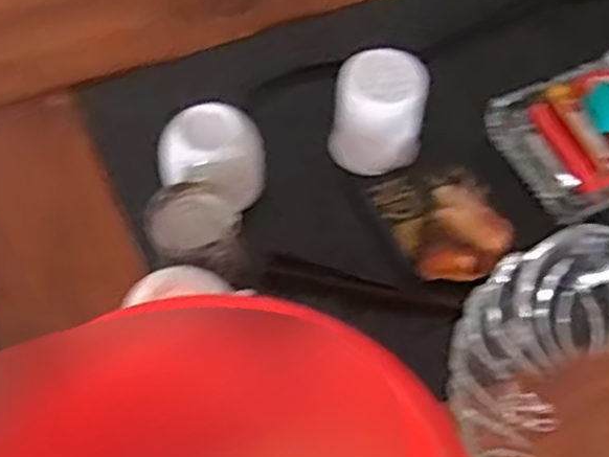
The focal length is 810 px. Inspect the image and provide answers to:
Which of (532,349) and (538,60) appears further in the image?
(538,60)

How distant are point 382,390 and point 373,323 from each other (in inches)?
6.46

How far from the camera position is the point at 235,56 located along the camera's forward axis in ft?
2.496

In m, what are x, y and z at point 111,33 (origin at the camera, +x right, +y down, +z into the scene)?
(-0.166, -0.165, 0.712)

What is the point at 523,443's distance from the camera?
1.660 feet

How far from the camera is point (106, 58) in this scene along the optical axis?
718mm

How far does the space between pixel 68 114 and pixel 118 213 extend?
0.101 meters

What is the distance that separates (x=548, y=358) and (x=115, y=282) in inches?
12.92

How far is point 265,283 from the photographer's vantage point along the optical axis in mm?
623

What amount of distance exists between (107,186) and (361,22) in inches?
12.92

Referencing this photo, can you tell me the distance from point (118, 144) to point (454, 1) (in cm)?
37.2

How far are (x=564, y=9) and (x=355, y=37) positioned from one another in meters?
0.206

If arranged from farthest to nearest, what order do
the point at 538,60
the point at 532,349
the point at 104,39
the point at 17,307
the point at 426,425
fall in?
the point at 538,60
the point at 104,39
the point at 17,307
the point at 532,349
the point at 426,425

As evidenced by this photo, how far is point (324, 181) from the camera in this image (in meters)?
0.682

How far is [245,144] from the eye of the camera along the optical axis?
637 mm

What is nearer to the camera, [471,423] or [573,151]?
[471,423]

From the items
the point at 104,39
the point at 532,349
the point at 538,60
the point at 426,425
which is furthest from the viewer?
the point at 538,60

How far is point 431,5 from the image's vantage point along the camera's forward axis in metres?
0.858

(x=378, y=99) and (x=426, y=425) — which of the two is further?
(x=378, y=99)

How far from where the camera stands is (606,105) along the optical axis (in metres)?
0.657

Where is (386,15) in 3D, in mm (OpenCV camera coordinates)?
(83, -214, 858)

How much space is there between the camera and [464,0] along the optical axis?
0.853 meters

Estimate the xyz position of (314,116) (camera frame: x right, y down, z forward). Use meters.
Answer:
(0.008, -0.094, 0.706)
